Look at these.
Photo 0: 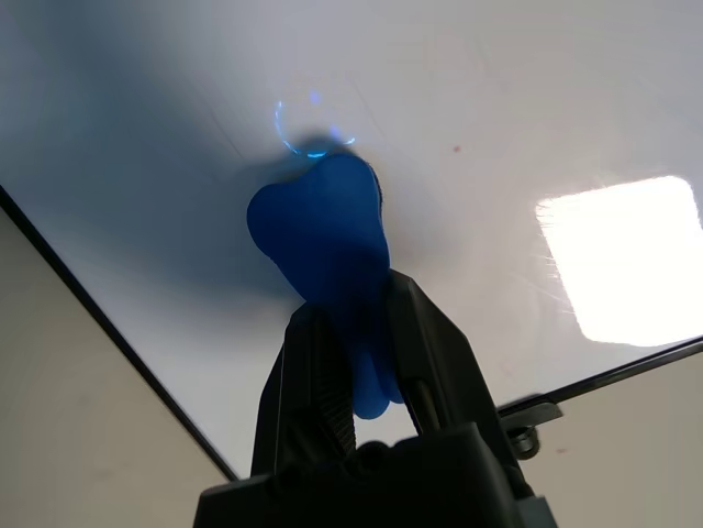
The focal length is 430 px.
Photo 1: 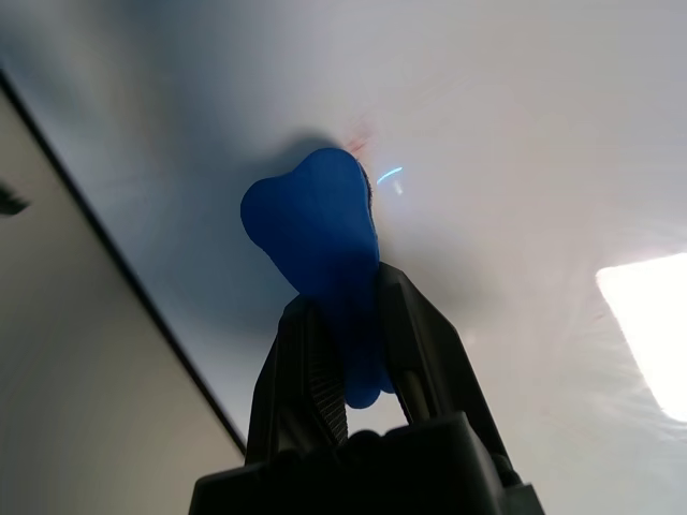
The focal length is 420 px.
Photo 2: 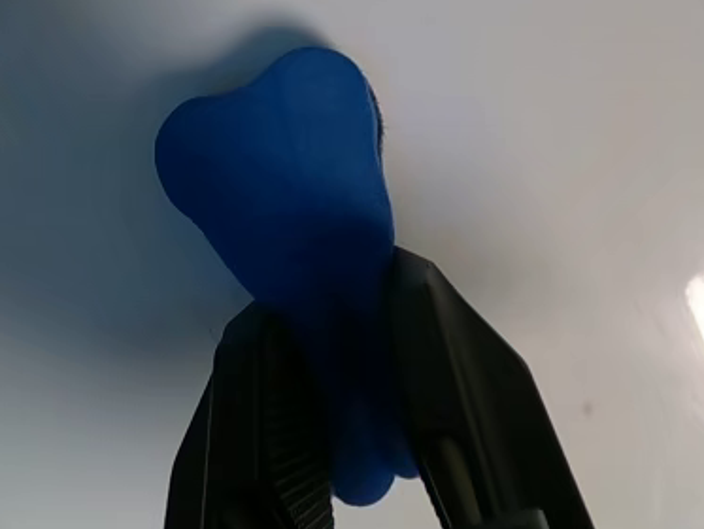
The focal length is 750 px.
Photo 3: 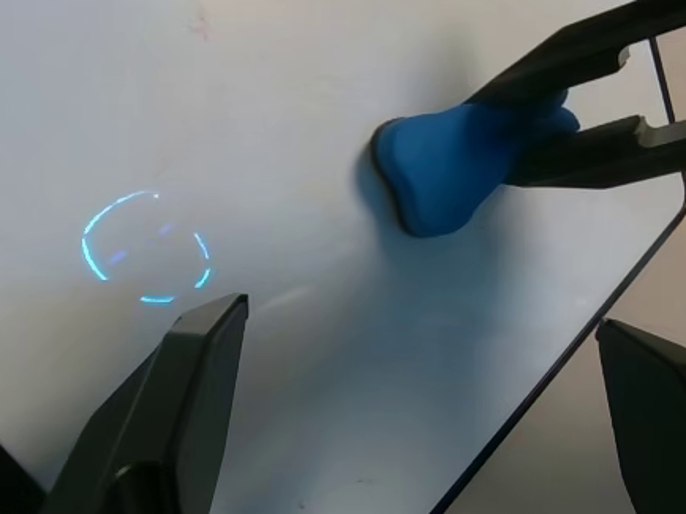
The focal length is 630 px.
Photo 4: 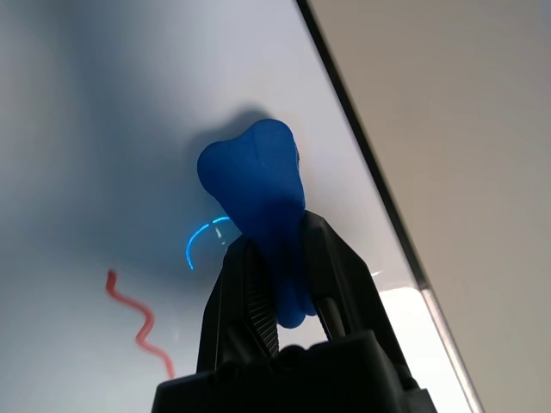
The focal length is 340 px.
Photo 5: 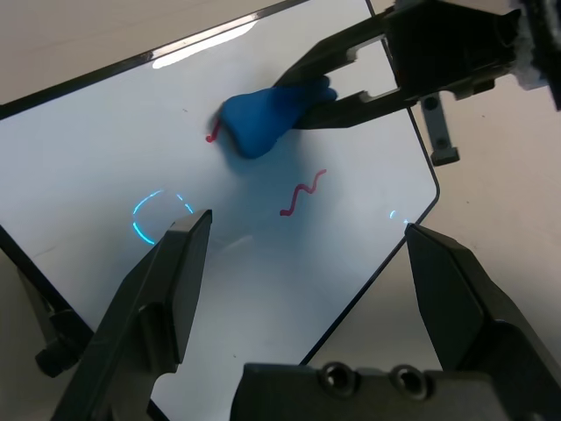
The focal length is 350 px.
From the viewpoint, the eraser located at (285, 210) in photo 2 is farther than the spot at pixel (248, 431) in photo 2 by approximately 0.9 inches.
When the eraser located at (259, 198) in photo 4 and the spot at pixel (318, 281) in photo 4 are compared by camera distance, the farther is the eraser located at (259, 198) in photo 4.
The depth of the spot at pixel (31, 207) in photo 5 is 5.4 inches.
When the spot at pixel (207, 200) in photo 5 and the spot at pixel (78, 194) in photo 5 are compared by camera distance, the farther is the spot at pixel (207, 200) in photo 5.
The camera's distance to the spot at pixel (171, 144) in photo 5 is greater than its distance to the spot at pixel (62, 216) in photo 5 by 1.3 inches.
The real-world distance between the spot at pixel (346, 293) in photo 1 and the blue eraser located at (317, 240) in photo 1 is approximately 0.7 inches.
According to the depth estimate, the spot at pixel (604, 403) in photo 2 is 6.4 inches from the camera.
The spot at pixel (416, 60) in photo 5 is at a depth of 6.6 inches.
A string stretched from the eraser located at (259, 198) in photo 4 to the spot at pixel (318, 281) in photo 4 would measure 1.6 inches.
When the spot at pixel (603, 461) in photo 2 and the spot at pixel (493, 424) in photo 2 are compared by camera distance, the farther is the spot at pixel (603, 461) in photo 2.
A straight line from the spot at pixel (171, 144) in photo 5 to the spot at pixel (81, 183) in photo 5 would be 1.8 inches long.
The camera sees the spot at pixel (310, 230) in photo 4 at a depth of 4.4 inches.
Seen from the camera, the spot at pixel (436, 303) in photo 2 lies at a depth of 4.2 inches.
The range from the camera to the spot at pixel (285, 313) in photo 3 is 7.1 inches.
